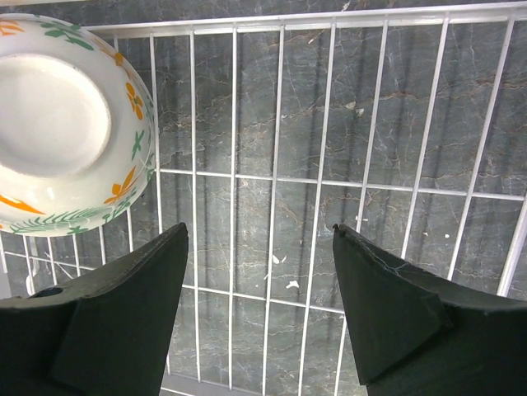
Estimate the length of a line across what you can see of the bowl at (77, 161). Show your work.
Physical size ≈ 10.8 cm
Opposite edges: (77, 26), (77, 233)
Apparent size = 233 - 26 = 207 px
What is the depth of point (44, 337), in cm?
5.3
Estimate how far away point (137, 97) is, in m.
0.17
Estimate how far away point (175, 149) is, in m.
0.26
